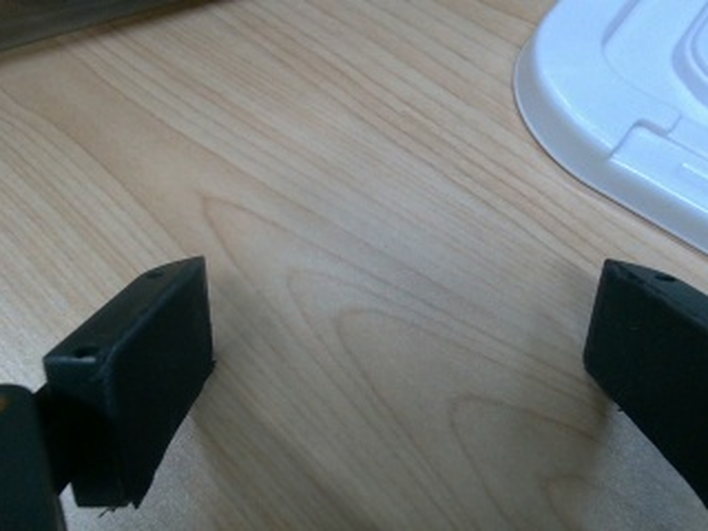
The spot at pixel (421, 116) and the white lid at (689, 100) sit about 7.1 centimeters from each other.
Of the spot at pixel (421, 116) and the spot at pixel (180, 286), the camera is closer to the spot at pixel (180, 286).
The distance separating the spot at pixel (195, 224) and the spot at pixel (341, 63) is roughly 6.7 centimeters.
